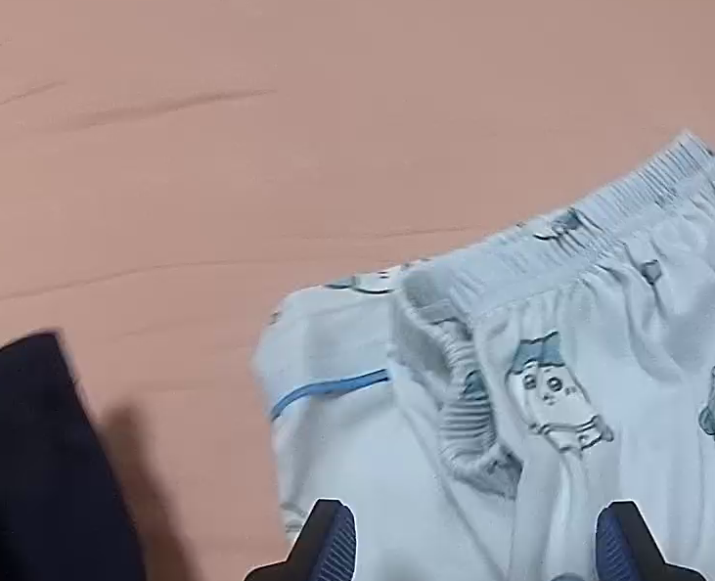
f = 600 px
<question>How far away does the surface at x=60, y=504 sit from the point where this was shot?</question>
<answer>about 14.5 cm</answer>
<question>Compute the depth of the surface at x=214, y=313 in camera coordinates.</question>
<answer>about 23.5 cm</answer>
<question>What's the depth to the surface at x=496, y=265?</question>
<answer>about 19.5 cm</answer>
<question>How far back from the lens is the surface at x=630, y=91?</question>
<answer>about 28.3 cm</answer>
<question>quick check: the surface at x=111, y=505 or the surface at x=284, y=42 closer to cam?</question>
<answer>the surface at x=111, y=505</answer>
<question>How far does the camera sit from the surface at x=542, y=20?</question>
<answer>about 32.5 cm</answer>
